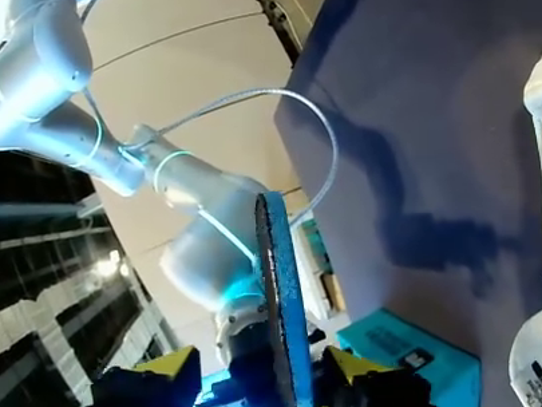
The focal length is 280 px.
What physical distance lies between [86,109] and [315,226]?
1.975m

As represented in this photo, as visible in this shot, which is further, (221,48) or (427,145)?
(221,48)

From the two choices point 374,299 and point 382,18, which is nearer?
point 382,18

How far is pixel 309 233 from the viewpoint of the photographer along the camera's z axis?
1.918 metres

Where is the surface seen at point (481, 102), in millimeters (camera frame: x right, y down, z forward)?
(219, -115, 224)

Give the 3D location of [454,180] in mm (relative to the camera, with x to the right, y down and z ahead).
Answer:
(235, -38, 310)

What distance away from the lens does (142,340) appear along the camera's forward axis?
6363 mm

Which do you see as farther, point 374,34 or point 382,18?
point 374,34

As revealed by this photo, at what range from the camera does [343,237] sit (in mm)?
775

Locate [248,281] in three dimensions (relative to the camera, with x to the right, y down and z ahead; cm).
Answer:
(-3.1, 10.5, 36.9)

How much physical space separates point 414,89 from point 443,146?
0.276ft

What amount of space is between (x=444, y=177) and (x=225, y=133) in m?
1.881

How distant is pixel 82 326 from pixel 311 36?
20.516ft

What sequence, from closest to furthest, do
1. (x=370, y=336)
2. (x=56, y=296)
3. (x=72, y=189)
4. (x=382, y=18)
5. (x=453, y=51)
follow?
(x=453, y=51), (x=382, y=18), (x=370, y=336), (x=56, y=296), (x=72, y=189)

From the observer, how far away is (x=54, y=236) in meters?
4.736

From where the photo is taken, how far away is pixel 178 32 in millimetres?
1963

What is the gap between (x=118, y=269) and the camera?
257.49 inches

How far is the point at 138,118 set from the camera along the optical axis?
1.926 metres

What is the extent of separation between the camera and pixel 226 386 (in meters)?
0.188

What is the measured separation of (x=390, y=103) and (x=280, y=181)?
1796mm

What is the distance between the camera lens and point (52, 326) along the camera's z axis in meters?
3.617

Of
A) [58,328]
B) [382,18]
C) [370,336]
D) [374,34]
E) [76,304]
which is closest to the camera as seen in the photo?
[382,18]

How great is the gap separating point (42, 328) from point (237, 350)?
5.360m
